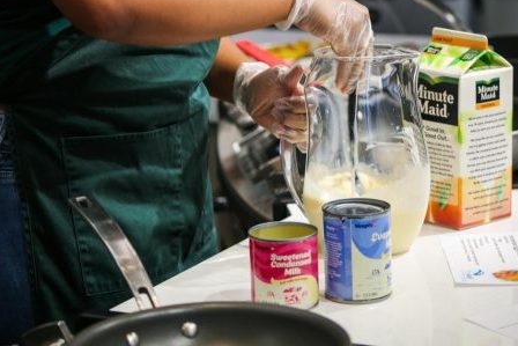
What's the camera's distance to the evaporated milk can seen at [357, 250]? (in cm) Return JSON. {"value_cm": 162.8}
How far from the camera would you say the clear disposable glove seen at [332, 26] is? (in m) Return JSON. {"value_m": 1.822}
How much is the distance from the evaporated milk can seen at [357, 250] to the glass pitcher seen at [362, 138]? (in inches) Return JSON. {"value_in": 8.3}
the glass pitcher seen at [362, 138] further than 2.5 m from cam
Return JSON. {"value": false}
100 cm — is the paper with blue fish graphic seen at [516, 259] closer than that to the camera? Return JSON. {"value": false}
